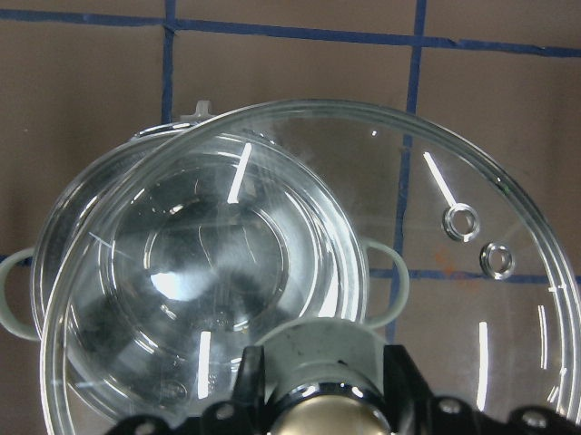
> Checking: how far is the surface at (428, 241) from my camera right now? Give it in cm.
~44.4 centimetres
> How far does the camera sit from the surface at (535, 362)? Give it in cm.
~46.7 centimetres
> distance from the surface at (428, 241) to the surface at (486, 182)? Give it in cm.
~26.5 centimetres
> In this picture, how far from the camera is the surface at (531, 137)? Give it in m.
~0.434 metres
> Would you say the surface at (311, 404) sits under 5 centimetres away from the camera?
no
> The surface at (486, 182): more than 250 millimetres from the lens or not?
no
